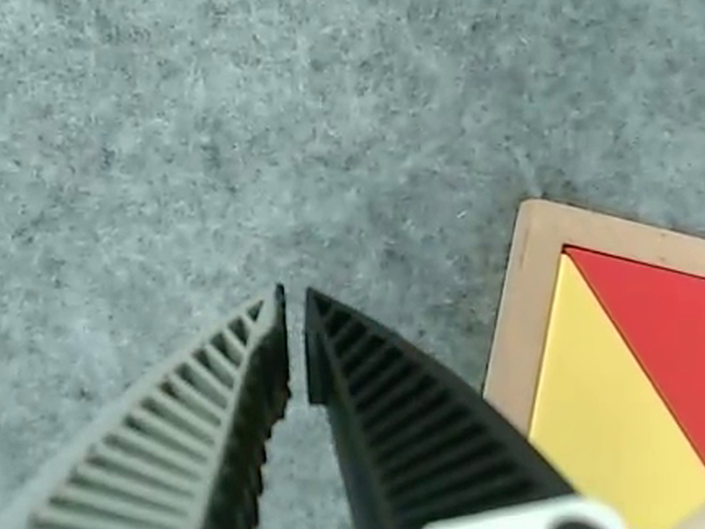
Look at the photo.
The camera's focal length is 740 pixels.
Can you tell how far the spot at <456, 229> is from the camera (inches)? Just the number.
7.4
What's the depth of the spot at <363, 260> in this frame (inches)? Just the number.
7.3
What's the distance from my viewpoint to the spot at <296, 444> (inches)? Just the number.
7.1
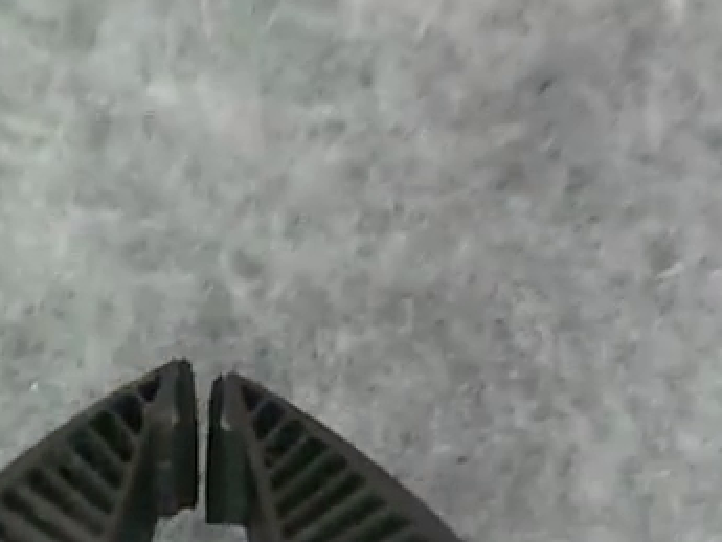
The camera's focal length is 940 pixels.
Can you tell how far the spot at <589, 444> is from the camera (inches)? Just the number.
5.7
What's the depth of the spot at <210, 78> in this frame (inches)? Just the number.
5.1
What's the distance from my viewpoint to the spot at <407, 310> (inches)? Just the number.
5.4
